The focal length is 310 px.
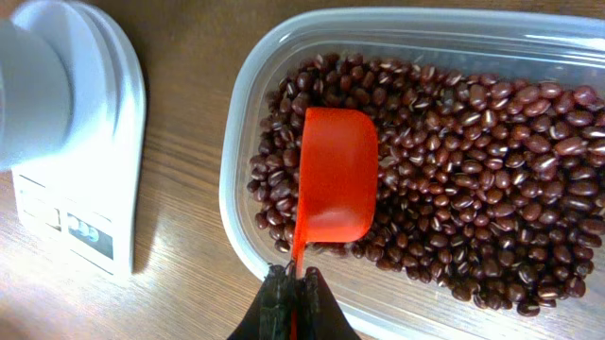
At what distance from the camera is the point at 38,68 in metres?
0.20

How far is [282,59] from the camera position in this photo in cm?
12.9

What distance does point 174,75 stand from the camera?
240 millimetres

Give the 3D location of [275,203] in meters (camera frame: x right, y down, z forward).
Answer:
(-0.012, 0.016, 0.149)

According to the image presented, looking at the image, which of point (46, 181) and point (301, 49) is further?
point (46, 181)

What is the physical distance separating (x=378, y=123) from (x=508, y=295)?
89 millimetres

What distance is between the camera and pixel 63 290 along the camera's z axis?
32.8 centimetres

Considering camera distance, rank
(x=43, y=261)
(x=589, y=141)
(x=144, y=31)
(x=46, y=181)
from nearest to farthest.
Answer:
(x=589, y=141) < (x=144, y=31) < (x=46, y=181) < (x=43, y=261)

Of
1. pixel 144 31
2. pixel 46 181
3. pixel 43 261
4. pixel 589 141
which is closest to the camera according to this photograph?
pixel 589 141

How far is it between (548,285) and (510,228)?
0.95 inches

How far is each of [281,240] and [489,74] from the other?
11.2 centimetres

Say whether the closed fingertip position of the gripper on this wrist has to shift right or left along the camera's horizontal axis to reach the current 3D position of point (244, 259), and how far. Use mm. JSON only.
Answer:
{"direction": "left", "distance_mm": 24}

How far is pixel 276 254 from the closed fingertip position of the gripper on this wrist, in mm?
46

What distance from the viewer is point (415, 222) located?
0.14 m

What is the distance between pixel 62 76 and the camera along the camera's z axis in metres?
0.22

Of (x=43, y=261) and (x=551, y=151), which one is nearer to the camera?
(x=551, y=151)

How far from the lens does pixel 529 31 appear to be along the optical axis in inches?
3.58

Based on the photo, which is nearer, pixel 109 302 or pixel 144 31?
pixel 144 31

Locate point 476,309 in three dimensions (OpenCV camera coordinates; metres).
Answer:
(0.098, 0.078, 0.169)

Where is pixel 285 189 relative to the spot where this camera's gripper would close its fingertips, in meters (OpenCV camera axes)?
(-0.007, -0.025, 0.051)

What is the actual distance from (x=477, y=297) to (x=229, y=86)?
0.19 meters

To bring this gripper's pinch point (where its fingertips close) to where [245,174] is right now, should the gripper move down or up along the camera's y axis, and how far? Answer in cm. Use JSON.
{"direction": "up", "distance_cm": 3.3}

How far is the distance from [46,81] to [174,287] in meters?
0.18

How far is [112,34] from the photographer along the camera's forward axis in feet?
0.75

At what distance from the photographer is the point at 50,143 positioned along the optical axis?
22.2 cm

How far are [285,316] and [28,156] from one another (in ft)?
0.79

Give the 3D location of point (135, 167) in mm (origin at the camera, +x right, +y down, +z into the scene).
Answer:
(-133, -2, 247)
